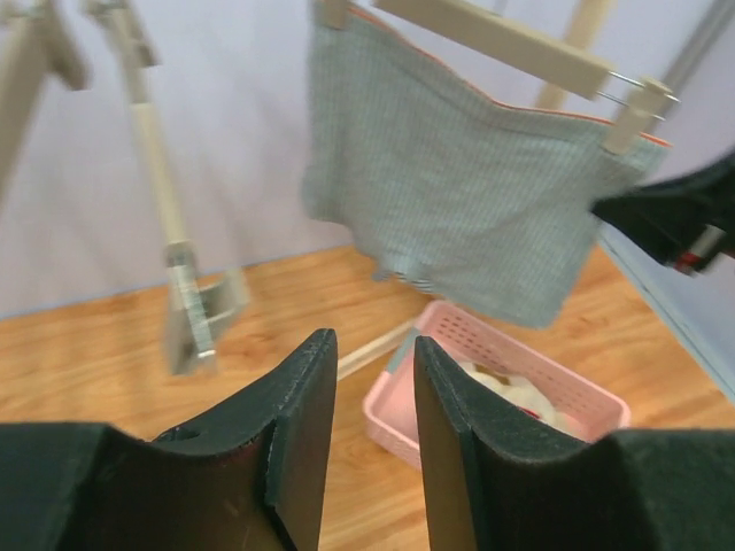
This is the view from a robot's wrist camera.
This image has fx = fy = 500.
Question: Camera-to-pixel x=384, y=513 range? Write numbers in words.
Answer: Five hundred ninety-eight millimetres.

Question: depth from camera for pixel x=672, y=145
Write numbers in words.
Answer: Eight hundred fifty-nine millimetres.

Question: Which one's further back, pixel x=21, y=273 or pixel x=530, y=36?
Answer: Pixel x=21, y=273.

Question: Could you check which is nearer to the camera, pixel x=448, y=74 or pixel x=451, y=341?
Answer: Pixel x=448, y=74.

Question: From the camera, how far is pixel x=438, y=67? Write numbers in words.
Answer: Three hundred eighty-five millimetres.

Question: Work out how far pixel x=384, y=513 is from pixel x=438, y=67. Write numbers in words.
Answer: Five hundred one millimetres.

